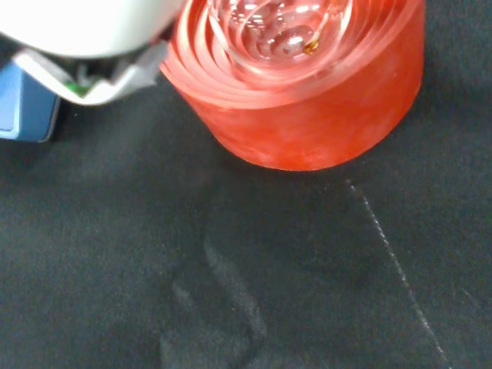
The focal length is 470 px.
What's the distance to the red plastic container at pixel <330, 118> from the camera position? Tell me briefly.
Estimated at 14.7 cm.
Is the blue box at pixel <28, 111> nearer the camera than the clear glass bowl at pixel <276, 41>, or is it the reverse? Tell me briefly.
The clear glass bowl is nearer the lens.
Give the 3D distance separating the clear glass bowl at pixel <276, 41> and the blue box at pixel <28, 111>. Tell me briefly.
About 11.1 cm, straight-line.
